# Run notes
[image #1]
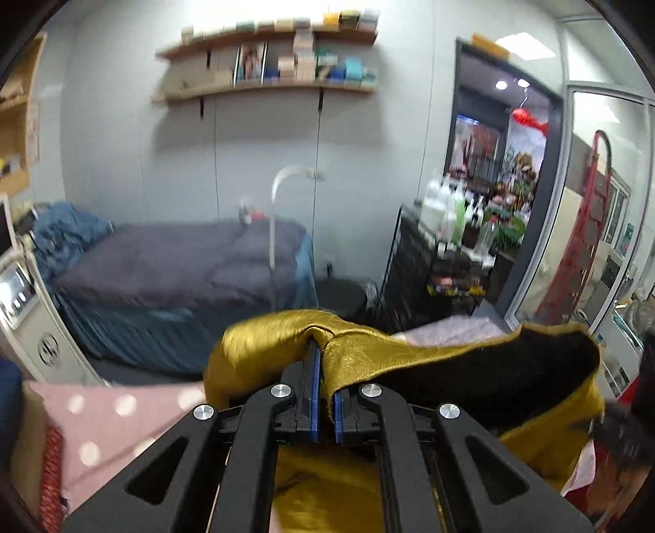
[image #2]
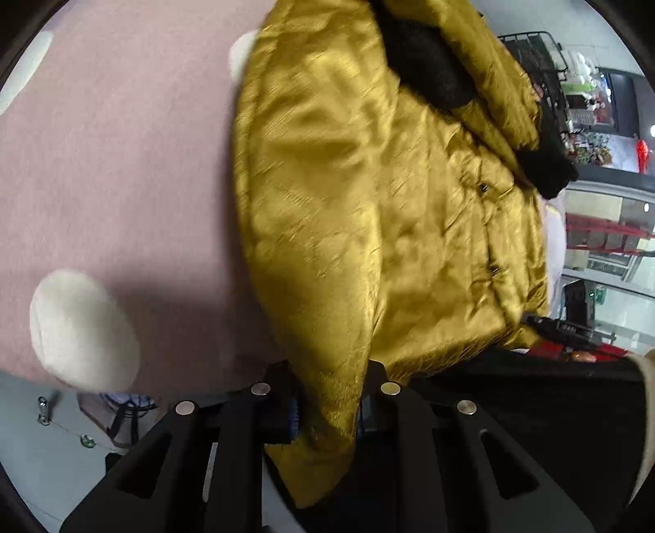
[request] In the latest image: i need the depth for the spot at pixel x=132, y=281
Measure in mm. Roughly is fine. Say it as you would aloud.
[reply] Seventy-eight millimetres
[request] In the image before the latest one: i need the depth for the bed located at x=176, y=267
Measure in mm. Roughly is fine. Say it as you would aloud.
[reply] One thousand forty millimetres
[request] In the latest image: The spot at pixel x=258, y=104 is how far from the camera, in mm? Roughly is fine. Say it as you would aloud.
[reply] Eighty-nine millimetres
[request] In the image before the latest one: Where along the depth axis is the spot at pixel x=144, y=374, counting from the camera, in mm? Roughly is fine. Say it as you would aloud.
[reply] One thousand one hundred twelve millimetres
